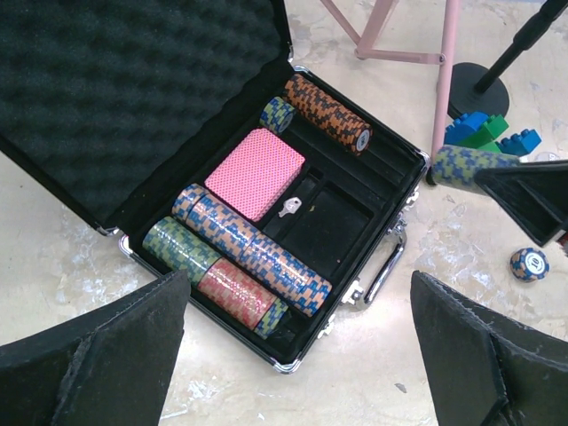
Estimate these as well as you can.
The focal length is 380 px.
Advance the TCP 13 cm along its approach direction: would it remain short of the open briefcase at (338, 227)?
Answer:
Yes
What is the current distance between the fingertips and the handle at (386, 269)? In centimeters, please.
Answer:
29.9 cm
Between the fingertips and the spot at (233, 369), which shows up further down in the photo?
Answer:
The spot at (233, 369)
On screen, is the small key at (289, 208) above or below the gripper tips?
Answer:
Above
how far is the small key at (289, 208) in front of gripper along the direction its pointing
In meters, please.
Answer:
0.215 m
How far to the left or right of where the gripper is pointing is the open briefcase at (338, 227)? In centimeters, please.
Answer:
3.0 cm to the right
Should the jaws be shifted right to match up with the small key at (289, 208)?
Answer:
No
